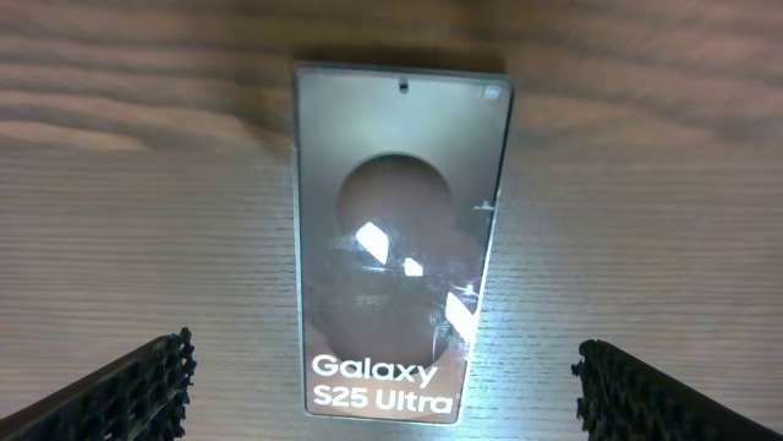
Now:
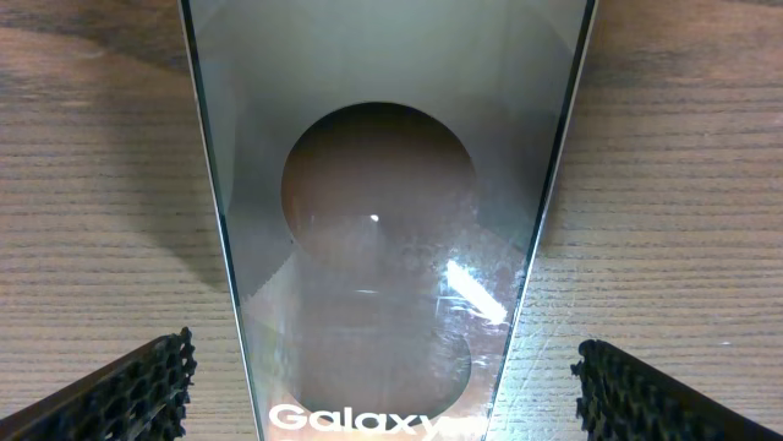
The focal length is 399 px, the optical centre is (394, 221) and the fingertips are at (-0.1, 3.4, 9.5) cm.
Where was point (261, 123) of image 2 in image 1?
[328, 163]
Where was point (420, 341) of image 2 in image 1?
[418, 307]
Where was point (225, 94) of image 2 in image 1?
[309, 147]
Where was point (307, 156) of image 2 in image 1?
[353, 182]
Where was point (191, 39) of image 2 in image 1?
[296, 117]
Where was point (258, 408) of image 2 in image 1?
[305, 357]
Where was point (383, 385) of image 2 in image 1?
[392, 341]
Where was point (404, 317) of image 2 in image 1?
[407, 289]
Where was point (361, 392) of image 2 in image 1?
[377, 346]
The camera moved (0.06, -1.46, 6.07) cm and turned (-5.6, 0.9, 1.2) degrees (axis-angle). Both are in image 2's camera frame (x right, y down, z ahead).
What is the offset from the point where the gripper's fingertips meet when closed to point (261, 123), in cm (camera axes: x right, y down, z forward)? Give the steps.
Same point in image 1: (328, 163)
Lens distortion: small
With the camera's turn undone = (328, 163) rotated by (5.6, -0.9, -1.2) degrees = (319, 124)
Shift in x = 319 - 261 = 58 px
Pixels from centre = 319 - 394 = -75 px
Depth = (focal length · move right - pixels from centre · move ahead) / shift = (399 · 0.06 - (-75) · 6.07) / 58 = (23.94 - (-455.25)) / 58 = 479.19 / 58 = 8.3 cm
Right of the camera = (x - centre x) · depth / focal length = (261 - 394) · 8.3 / 399 = -2.8 cm
Down from the camera = (y - centre y) · depth / focal length = (123 - 221) · 8.3 / 399 = -2.0 cm
Offset = (right, down, depth) - fingertips = (-2.8, -2.0, 8.3) - (-0.1, 3.4, 9.5) = (-2.7, -5.4, -1.2) cm
Between the fingers? no
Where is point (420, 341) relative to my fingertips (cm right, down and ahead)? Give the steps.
Same point in image 1: (418, 307)
Lens distortion: small
With the camera's turn undone = (418, 307) rotated by (5.6, -0.9, -1.2) degrees = (413, 266)
Shift in y = 266 - 341 = -75 px
Pixels from centre = 266 - 221 = 45 px
Depth = (focal length · move down - pixels from centre · move ahead) / shift = (399 · (-1.46) - 45 · 6.07) / (-75) = (-582.54 - 273.15) / (-75) = -855.69 / (-75) = 11.4 cm
Right of the camera = (x - centre x) · depth / focal length = (420 - 394) · 11.4 / 399 = 0.7 cm
Down from the camera = (y - centre y) · depth / focal length = (341 - 221) · 11.4 / 399 = 3.4 cm
Offset = (right, down, depth) - fingertips = (0.7, 3.4, 11.4) - (-0.1, 3.4, 9.5) = (0.8, 0.0, 1.9) cm
Between the fingers? no
